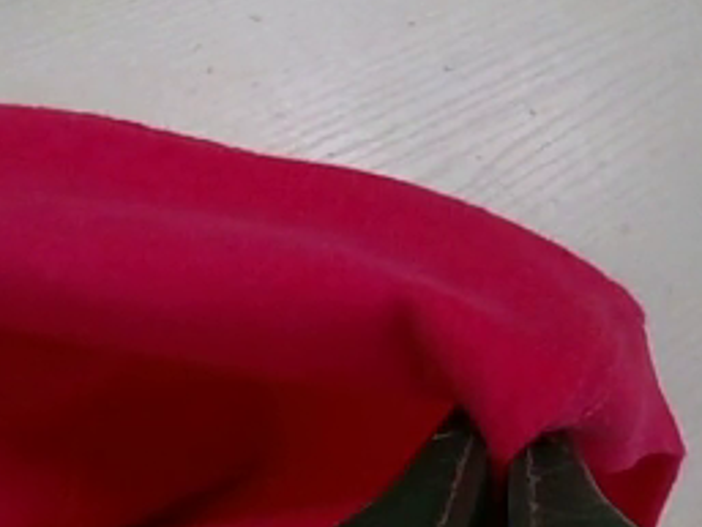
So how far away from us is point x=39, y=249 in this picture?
181 mm.
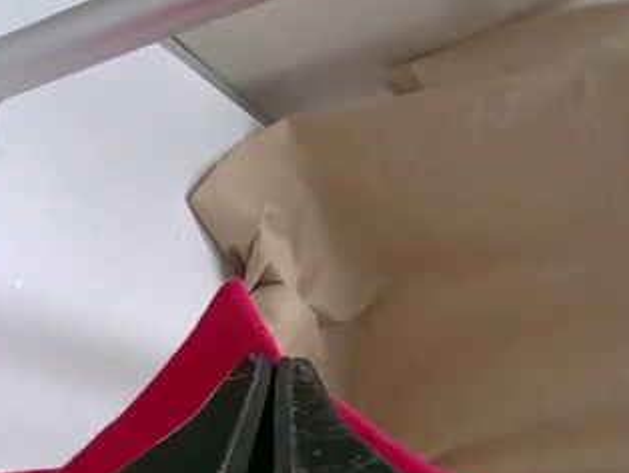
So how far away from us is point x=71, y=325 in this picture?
409 mm.
